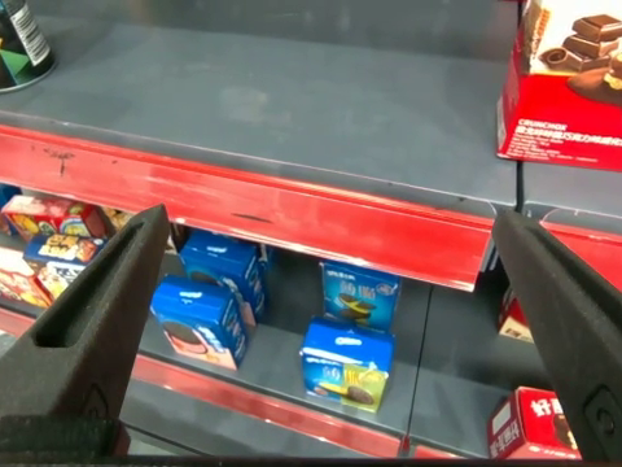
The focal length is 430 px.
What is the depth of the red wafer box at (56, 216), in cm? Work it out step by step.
Actual size ≈ 14.2 cm
Edges: (8, 218), (99, 215)
Apparent size = √((99 - 8)² + (218 - 215)²) = 91 px
Distance = focal length · actual size / apparent size = 430 · 14.2 / 91 = 67.1 cm
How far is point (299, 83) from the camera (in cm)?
28.8
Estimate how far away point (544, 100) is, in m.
0.19
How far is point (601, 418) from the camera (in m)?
0.08
